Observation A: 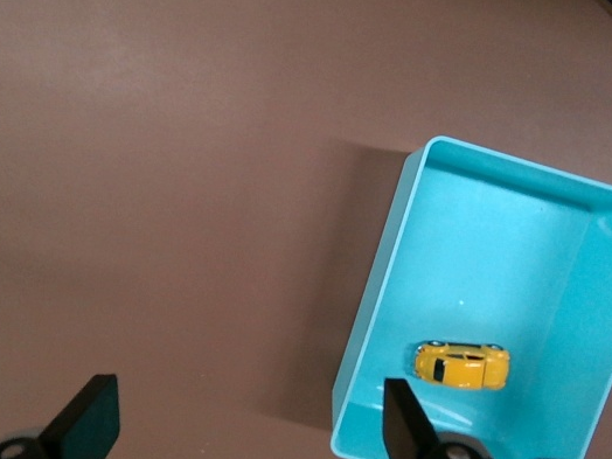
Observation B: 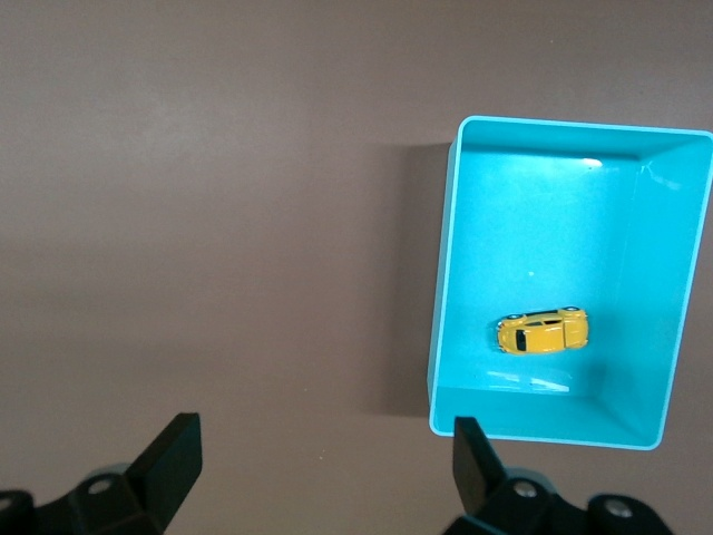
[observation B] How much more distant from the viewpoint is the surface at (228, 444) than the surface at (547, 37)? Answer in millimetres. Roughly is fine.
85 millimeters
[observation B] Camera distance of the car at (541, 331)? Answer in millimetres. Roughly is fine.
491 millimeters
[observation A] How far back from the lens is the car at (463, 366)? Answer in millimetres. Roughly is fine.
500 millimeters
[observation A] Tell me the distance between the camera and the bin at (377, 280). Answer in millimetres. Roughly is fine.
447 millimeters
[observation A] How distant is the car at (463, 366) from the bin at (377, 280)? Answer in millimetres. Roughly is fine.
150 millimeters
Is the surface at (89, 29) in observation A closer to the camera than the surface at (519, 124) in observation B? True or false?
false
